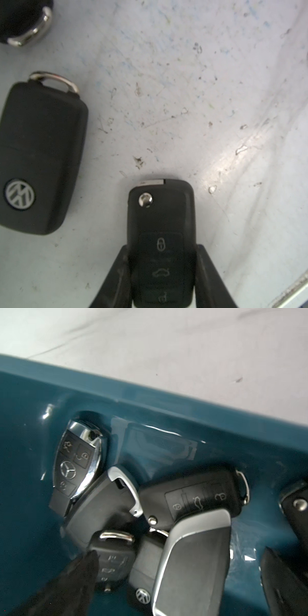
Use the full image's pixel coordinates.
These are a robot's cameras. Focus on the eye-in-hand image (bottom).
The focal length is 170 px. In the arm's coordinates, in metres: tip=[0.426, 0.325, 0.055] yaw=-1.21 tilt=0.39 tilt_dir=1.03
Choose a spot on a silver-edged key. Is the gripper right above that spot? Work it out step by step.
Silver-edged key: pixel (194, 561)
Spot straight below the gripper: (181, 557)
Error right in the image ≈ 0.007 m
Error up in the image ≈ -0.001 m
Image right, in the arm's axes = (cos(yaw), sin(yaw)) = (cos(-1.21), sin(-1.21)) = (0.353, -0.936)
Image up, in the arm's axes = (-sin(yaw), cos(yaw)) = (0.936, 0.353)
Move = error right × image right + error up × image up = 0.007 × (0.353, -0.936) + (-0.001) × (0.936, 0.353) = (0.002, -0.007) m
New position = tip + move = (0.426, 0.325) + (0.002, -0.007) = (0.428, 0.318) m
Distance to move = √(0.002² + (-0.007)²) = 0.007 m
Lined up (within 0.02 m)? 0.007 < 0.02, so yes
